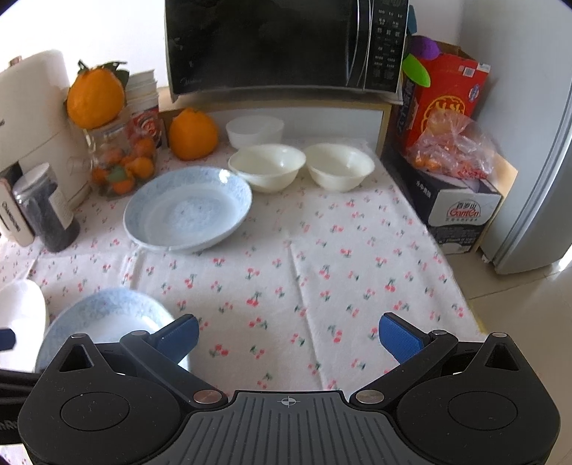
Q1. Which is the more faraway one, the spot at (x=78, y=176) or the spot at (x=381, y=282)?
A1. the spot at (x=78, y=176)

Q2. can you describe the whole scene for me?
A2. a table with a white floral tablecloth holds white bowls and plates, with a black microwave at the back. there are orange pumpkin-like decorations and a clear jar of orange items on the left, and some boxes with a plastic bag of orange things on the right. black gripper parts with blue pieces stick in from the bottom.

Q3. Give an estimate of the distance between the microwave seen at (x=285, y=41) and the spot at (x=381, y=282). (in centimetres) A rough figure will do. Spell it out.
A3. forty-three centimetres

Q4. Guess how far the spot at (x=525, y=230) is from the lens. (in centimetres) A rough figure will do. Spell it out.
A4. fifty-three centimetres

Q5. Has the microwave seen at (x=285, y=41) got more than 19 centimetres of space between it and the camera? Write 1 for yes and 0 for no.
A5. 1

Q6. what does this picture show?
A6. a robot-style gripper over a flower-patterned tablecloth with white dishes, a microwave and some orange decorations.

